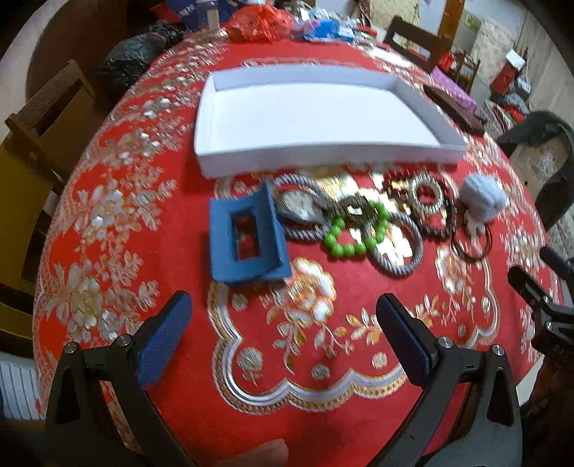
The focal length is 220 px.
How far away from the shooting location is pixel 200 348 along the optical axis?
0.435ft

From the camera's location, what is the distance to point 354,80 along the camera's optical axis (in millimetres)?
302

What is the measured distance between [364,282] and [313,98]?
10.26 inches

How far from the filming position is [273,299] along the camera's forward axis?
151 mm

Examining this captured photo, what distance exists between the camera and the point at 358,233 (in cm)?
17.7

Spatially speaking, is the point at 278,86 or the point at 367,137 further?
the point at 278,86

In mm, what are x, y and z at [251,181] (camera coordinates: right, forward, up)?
(-30, 199, 50)

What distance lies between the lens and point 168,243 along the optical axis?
0.552ft

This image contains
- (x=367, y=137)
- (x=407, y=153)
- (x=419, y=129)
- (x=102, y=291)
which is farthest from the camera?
(x=419, y=129)

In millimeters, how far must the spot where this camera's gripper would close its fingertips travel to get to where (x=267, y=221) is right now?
46

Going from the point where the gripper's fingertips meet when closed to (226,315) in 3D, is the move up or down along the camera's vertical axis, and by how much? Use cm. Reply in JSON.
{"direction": "down", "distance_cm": 2.1}

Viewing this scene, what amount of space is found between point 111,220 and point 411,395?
1.035ft

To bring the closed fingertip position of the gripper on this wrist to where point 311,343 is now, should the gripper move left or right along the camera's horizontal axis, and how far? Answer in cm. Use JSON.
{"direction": "right", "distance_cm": 1.9}

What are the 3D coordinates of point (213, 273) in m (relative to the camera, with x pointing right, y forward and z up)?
(-0.043, 0.129, -0.023)

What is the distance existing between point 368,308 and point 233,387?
4.39 inches

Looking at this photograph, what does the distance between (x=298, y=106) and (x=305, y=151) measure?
0.396 ft

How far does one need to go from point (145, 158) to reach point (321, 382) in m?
0.286

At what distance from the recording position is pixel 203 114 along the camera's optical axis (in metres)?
0.213

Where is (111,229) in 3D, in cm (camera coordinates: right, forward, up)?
(-17.3, 17.3, 0.6)

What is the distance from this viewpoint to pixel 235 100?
268mm

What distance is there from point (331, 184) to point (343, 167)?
2.8cm

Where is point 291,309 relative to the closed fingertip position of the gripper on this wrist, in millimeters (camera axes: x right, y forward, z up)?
(6, 18, -17)

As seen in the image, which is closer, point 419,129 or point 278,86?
point 419,129

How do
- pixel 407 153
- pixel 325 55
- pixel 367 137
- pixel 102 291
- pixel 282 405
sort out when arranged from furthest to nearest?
pixel 325 55 → pixel 367 137 → pixel 407 153 → pixel 102 291 → pixel 282 405

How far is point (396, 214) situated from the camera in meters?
0.178

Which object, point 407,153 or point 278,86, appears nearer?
point 407,153

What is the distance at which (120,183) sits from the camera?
0.654 feet
